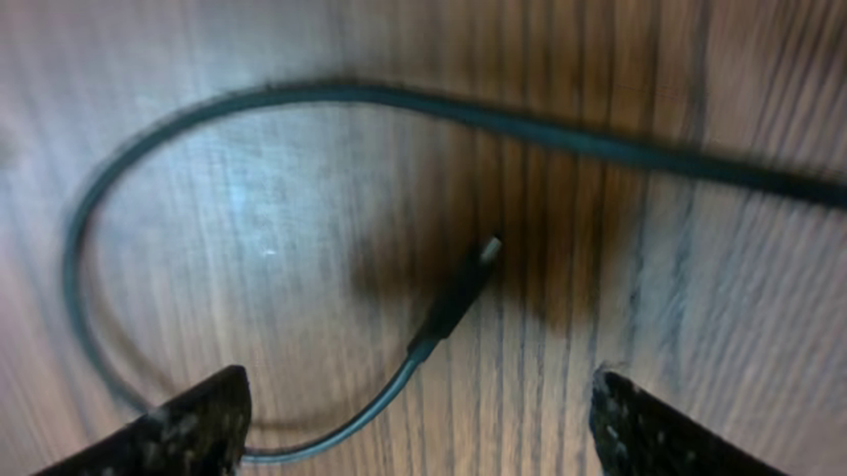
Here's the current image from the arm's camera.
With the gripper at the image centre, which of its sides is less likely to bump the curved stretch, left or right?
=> left
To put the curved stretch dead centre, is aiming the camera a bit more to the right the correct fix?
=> yes
